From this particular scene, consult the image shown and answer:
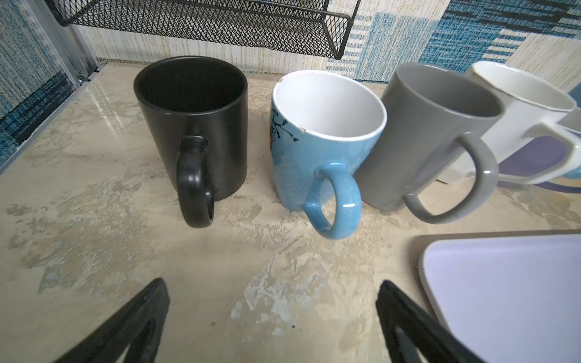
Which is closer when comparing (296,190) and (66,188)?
(296,190)

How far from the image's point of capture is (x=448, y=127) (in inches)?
5.48

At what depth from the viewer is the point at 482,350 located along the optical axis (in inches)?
5.90

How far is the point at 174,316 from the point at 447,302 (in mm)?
213

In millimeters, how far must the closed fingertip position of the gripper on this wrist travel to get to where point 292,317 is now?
75

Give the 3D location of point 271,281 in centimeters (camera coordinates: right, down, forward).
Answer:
(-0.6, 8.0, 16.4)

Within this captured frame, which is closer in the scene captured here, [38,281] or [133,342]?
[133,342]

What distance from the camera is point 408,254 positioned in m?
0.192

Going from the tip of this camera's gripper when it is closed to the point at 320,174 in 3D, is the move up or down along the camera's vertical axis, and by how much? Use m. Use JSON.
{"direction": "up", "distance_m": 0.051}

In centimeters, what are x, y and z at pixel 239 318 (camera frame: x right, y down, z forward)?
(-2.8, 9.6, 14.7)

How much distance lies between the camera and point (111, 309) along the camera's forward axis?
141 mm

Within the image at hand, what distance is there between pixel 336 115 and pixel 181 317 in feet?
0.624

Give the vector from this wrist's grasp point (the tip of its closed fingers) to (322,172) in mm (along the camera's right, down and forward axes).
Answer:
(29, -52, 38)

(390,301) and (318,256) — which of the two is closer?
(390,301)

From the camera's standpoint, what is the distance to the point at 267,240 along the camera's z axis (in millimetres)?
184

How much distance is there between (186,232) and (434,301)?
21.1 centimetres

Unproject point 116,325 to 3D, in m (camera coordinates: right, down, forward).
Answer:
(-0.054, 0.047, 0.068)

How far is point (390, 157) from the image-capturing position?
17.6 cm

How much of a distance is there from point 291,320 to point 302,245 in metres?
0.055

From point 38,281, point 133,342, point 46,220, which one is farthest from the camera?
point 46,220

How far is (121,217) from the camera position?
182 mm

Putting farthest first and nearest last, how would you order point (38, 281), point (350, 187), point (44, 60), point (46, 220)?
point (44, 60) → point (46, 220) → point (38, 281) → point (350, 187)

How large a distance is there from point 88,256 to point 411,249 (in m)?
0.279

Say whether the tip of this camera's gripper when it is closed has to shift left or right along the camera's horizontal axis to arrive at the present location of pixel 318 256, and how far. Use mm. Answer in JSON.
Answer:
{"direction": "right", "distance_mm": 36}

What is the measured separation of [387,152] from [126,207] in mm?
240

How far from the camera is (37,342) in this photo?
0.126 meters

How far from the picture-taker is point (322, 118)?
188 mm
